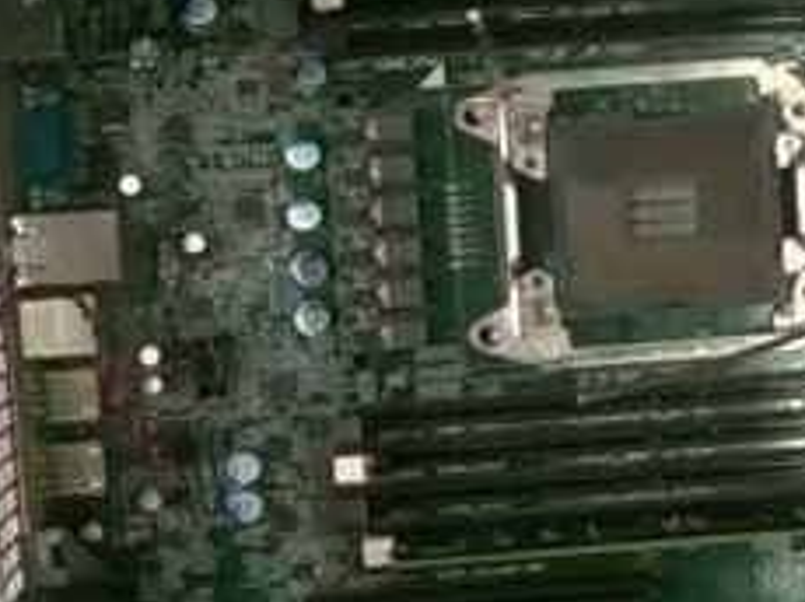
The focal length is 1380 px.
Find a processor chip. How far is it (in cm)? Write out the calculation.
Location: (670, 201)
Opposite edges: (555, 212), (779, 202)
Span in the image = sqrt((779 - 555)^2 + (212 - 202)^2) = 224 px
Real span ≈ 5.8 cm
Distance = focal length * real span / span in the image = 1380 * 5.8 / 224 = 35.7 cm
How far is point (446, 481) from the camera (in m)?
0.350
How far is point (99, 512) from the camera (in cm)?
35.1
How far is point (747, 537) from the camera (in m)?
0.344
